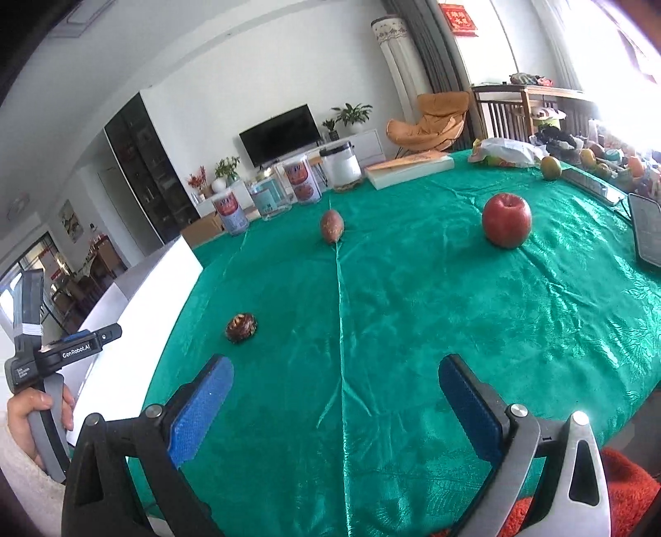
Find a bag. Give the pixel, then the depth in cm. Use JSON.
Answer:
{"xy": [505, 152], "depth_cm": 42.2}

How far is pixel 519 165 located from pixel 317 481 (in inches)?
25.66

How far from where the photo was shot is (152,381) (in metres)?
0.30

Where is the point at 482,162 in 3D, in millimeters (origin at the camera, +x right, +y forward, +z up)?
(355, 485, 293)

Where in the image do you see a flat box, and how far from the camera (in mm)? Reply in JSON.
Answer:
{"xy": [410, 166], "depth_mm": 531}

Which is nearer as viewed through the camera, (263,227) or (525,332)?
(525,332)

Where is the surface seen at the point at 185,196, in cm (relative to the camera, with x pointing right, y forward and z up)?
(-195.1, 278.1, 114.2)

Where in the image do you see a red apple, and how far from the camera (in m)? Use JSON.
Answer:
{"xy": [505, 220], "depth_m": 0.238}

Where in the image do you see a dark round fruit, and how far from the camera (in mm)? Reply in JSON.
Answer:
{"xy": [242, 326], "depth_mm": 300}

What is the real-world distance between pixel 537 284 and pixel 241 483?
343 mm

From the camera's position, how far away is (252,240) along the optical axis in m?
0.58

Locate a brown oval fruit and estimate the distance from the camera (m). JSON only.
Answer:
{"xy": [331, 224], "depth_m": 0.404}

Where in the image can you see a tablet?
(647, 229)

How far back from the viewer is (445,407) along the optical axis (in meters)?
0.16

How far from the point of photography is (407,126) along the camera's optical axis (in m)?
1.88

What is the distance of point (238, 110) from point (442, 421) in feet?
10.92

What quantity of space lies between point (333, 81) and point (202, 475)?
10.690 ft

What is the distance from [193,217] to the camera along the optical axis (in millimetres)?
2951

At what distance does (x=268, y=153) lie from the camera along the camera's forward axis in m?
2.68

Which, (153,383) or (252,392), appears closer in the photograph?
(252,392)

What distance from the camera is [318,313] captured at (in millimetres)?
296

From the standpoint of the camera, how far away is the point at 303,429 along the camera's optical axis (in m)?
0.19

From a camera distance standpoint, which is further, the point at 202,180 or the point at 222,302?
the point at 202,180
